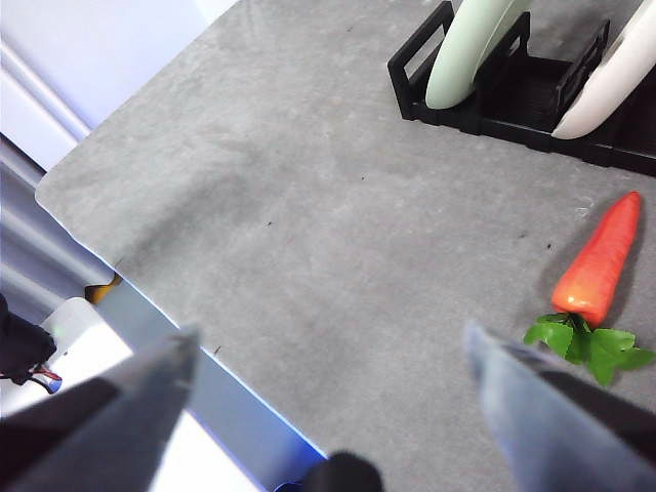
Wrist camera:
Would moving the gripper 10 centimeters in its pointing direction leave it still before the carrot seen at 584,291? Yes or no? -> Yes
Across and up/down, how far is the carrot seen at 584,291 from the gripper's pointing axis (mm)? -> Right: 182 millimeters; down: 82 millimeters
